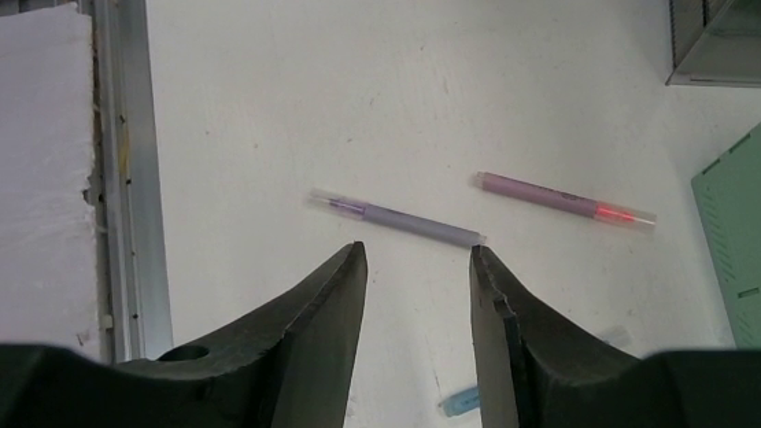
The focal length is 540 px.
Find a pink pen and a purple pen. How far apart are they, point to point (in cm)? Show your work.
Pink pen: at (561, 198), depth ≈ 35.4 cm
Purple pen: at (398, 220), depth ≈ 35.3 cm
Difference across the image ≈ 10.8 cm
Depth difference = 35.4 - 35.3 = 0.1 cm
Straight-line distance = √(difference across the image² + depth difference²) = √(10.8² + 0.1²) = 10.8 cm
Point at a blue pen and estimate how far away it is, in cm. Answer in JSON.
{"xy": [462, 401], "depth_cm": 31.3}
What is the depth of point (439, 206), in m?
0.360
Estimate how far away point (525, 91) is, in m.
0.387
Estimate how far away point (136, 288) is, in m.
0.352
